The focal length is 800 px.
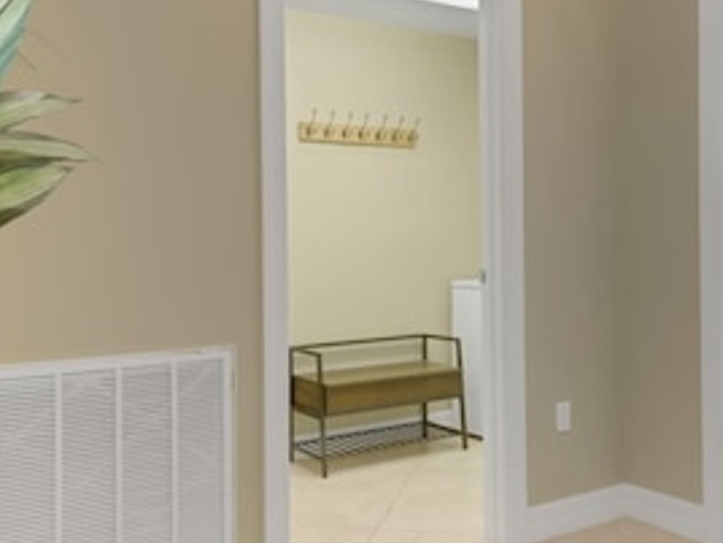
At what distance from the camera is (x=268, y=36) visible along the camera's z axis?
7.48 ft

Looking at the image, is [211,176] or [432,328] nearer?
[211,176]

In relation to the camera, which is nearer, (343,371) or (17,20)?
(17,20)

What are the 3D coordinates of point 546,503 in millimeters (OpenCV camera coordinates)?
(668, 838, 2856)

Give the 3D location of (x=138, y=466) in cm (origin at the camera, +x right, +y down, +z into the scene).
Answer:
(-58, 51, 210)

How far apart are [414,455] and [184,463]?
6.93 feet

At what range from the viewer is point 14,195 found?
577 millimetres

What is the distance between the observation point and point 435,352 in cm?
484

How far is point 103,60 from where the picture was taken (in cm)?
206

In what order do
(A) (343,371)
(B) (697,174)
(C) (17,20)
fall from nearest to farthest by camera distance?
(C) (17,20) → (B) (697,174) → (A) (343,371)

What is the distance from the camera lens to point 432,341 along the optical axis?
190 inches

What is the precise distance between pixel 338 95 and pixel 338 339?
1.39m

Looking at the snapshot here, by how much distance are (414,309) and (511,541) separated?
2.22m

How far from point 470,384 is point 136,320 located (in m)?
2.75

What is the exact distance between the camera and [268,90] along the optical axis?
7.48 feet

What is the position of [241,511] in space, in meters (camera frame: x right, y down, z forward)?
(-0.34, 0.68, 2.25)

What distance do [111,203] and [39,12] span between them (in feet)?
1.58

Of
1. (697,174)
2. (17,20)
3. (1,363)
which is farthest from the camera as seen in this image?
(697,174)

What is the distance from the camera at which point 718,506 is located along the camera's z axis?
2.70 m

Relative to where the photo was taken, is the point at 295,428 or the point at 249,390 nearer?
the point at 249,390

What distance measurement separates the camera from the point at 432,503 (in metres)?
3.30

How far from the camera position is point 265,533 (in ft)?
7.50

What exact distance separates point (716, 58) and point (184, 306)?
1942mm
